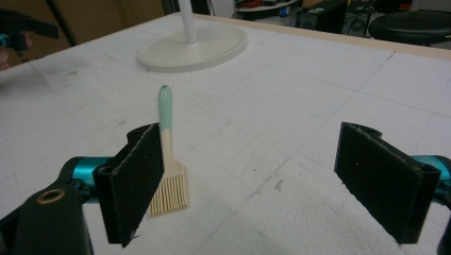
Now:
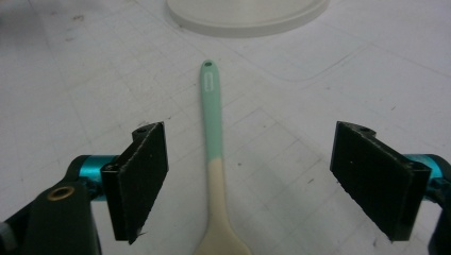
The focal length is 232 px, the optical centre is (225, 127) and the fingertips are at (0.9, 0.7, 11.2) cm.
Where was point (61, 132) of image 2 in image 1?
[65, 134]
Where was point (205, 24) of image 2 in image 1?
[163, 66]
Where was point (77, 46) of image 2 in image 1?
[73, 89]
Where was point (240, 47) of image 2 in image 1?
[187, 76]
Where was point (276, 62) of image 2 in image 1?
[208, 81]
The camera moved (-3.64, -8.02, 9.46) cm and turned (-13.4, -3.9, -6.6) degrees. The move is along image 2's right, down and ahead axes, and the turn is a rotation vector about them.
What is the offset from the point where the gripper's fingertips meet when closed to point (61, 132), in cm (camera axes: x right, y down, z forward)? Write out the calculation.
In image 1: (65, 134)
Lens distortion: small
Corrected for the turn = (65, 134) rotated by (13.4, 3.9, 6.6) degrees = (86, 63)
Parallax in y = 63 - 132 = -69 px
Pixels from centre = 63 - 127 = -64 px
Depth = (focal length · move down - pixels from centre · move ahead) / parallax = (232 · (-8.02) - (-64) · 9.46) / (-69) = (-1860.64 - (-605.44)) / (-69) = -1255.2 / (-69) = 18.2 cm
Right of the camera ≈ -13.0 cm
Down from the camera ≈ 0.4 cm
From the fingertips = (right, down, depth) - fingertips = (-13.0, 0.4, 18.2) - (0.9, 0.7, 11.2) = (-13.9, -0.3, 7.0) cm
Would the fingertips close on that exact spot? no
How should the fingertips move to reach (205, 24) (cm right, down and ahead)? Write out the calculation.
In image 1: (163, 66)
Lens distortion: small
Corrected for the turn = (163, 66) rotated by (13.4, 3.9, 6.6) degrees = (186, -2)
Parallax in y = -2 - 24 = -26 px
Pixels from centre = -2 - 127 = -129 px
Depth = (focal length · move down - pixels from centre · move ahead) / parallax = (232 · (-8.02) - (-129) · 9.46) / (-26) = (-1860.64 - (-1220.34)) / (-26) = -640.3 / (-26) = 24.6 cm
Right of the camera = (x - centre x) · depth / focal length = (205 - 225) · 24.6 / 232 = -2.1 cm
Down from the camera = (y - centre y) · depth / focal length = (24 - 127) · 24.6 / 232 = -10.9 cm
From the fingertips = (right, down, depth) - fingertips = (-2.1, -10.9, 24.6) - (0.9, 0.7, 11.2) = (-3.0, -11.6, 13.4) cm
Would the fingertips close on that exact spot? no
